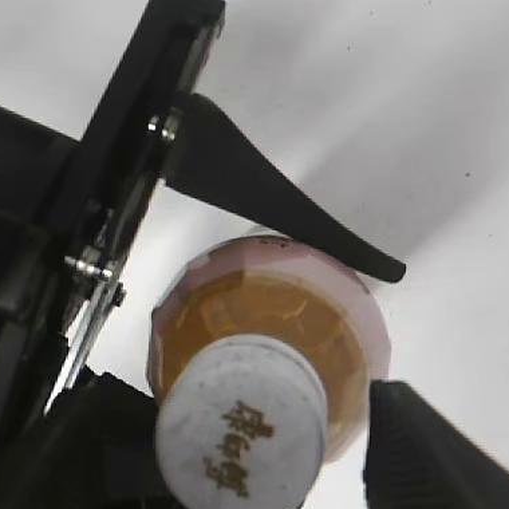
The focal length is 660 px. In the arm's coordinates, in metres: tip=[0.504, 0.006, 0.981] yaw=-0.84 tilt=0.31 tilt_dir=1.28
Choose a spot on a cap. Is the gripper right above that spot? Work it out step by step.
Cap: pixel (240, 448)
Spot straight below the gripper: (236, 433)
Error right in the picture ~ 0.001 m
Error up in the picture ~ 0.001 m
Picture right, in the arm's axes = (cos(yaw), sin(yaw)) = (cos(-0.84), sin(-0.84)) = (0.667, -0.745)
Picture up, in the arm's axes = (-sin(yaw), cos(yaw)) = (0.745, 0.667)
Move = error right * picture right + error up * picture up = 0.001 * (0.667, -0.745) + 0.001 * (0.745, 0.667) = (0.001, 0.000) m
Goal = tip + move = (0.504, 0.006) + (0.001, 0.000) = (0.505, 0.006) m
Distance to move = sqrt(0.001**2 + 0.000**2) = 0.001 m
Lined up (within 0.02 m)? 0.001 < 0.02, so yes
